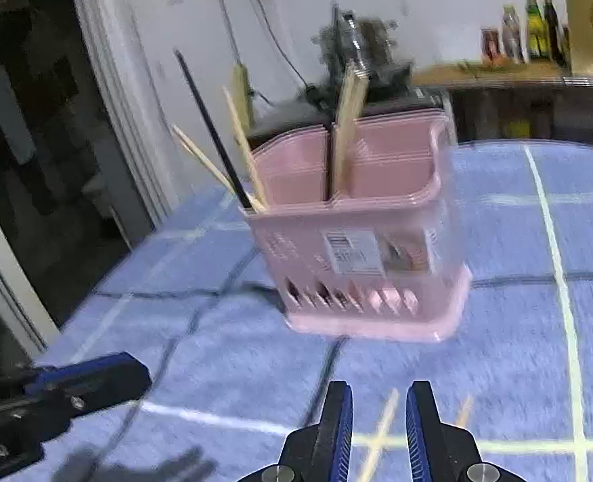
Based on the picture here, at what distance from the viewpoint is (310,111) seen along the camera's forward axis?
4.610 feet

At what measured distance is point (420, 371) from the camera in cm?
25.7

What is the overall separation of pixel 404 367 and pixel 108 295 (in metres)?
0.44

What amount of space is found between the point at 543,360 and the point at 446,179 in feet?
0.46

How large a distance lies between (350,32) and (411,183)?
1.20m

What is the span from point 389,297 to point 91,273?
2.96 m

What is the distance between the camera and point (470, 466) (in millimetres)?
71

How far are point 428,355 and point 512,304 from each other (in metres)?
0.08

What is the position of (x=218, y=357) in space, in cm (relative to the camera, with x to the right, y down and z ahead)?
(-6.9, 9.7, 34.3)

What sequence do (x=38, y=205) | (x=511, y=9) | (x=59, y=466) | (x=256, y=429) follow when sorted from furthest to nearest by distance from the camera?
1. (x=38, y=205)
2. (x=511, y=9)
3. (x=59, y=466)
4. (x=256, y=429)

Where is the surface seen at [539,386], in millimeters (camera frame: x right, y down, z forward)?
(145, 87, 210)

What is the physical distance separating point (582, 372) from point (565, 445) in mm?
55

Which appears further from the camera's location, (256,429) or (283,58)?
(283,58)

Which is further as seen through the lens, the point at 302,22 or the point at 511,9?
the point at 302,22

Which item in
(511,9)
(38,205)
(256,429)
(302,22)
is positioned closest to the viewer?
(256,429)

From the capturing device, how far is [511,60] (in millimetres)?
1187

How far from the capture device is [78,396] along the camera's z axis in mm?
152

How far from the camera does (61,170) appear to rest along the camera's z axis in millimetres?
3087

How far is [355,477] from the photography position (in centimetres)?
20.5

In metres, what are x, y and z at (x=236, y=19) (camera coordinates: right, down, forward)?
(-0.265, -0.856, 1.448)

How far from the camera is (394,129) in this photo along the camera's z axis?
1.036ft

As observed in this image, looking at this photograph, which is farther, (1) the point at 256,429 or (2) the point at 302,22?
(2) the point at 302,22

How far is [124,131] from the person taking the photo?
4.332 ft
